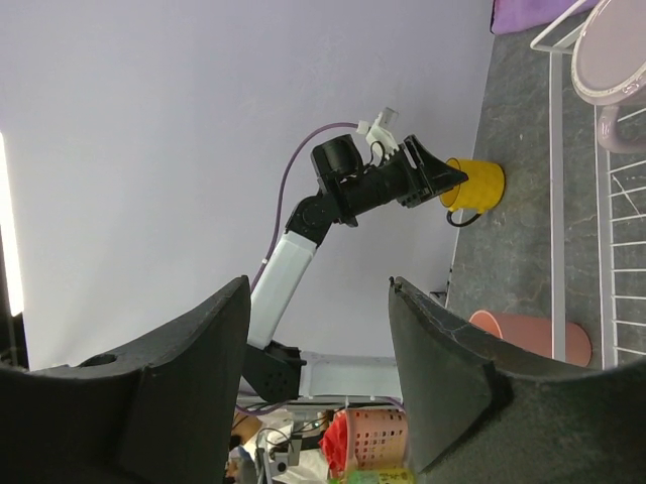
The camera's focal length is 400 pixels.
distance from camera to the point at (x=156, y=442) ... 0.07 meters
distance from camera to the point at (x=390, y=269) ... 0.93 meters
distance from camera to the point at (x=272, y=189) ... 0.84 meters
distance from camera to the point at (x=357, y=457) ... 1.01 meters
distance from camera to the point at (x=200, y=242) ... 0.85 meters
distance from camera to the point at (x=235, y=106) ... 0.78 meters
